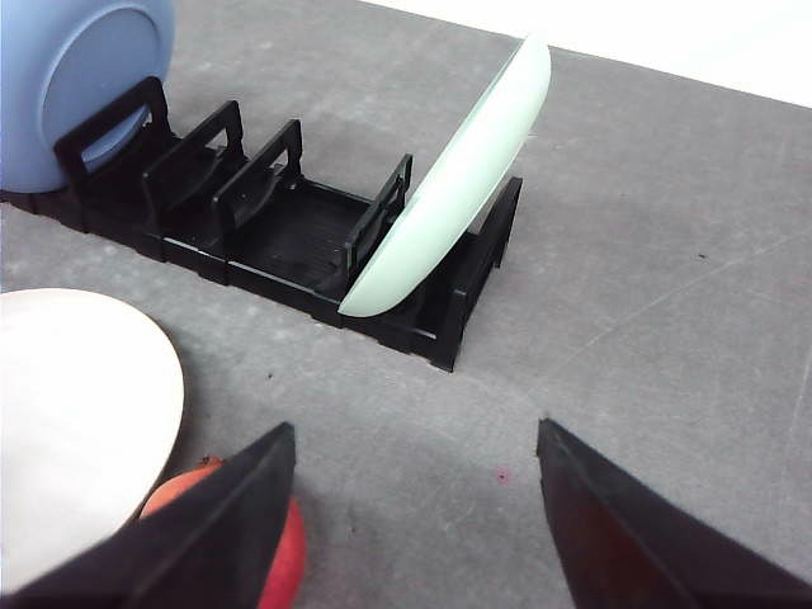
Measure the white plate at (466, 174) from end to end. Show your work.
Physical span ≈ 16.2 cm
Edge pixels: (367, 316), (548, 55)
Span in the image = √((548 − 367)² + (316 − 55)²) = 318 px
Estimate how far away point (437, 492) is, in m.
0.33
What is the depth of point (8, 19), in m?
0.32
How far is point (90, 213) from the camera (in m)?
0.42
